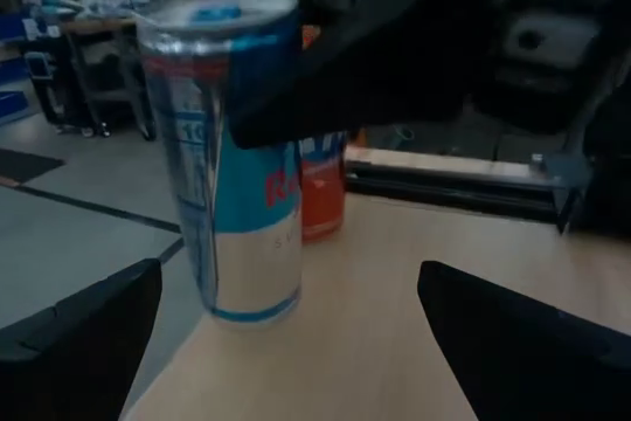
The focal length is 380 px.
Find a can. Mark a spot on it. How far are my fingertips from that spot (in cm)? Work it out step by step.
Where the fingertips would meet: pixel (294, 280), depth ≈ 11.0 cm
Can: pixel (216, 46), depth ≈ 10.5 cm
Ahead = object depth - fingertip depth = 10.5 - 11.0 = -0.5 cm
Right of the fingertips ≈ -2.2 cm
Down from the fingertips ≈ -6.6 cm
Straight-line distance = √(ahead² + right² + down²) = √((-0.5)² + (-2.2)² + (-6.6)²) = 7.0 cm
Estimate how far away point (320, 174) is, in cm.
24.0
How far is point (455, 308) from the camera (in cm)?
9.1
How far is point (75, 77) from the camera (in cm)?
338.7
